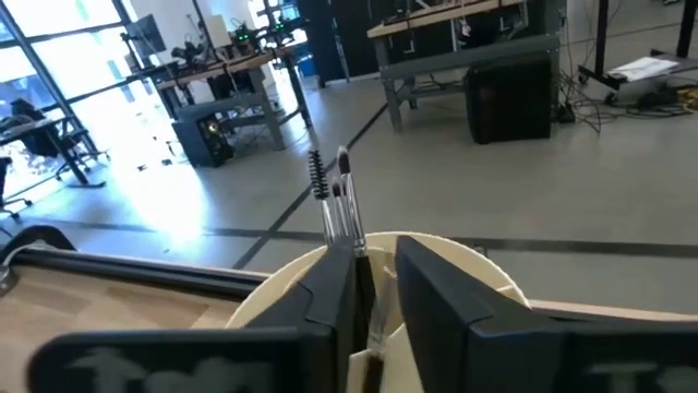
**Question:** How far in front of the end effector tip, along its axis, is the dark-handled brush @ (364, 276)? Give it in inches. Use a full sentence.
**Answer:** Looking down the gripper's axis, the fingertips are behind the dark-handled brush @ (364, 276) by 1.1 in.

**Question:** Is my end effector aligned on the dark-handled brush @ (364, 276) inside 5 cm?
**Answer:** yes

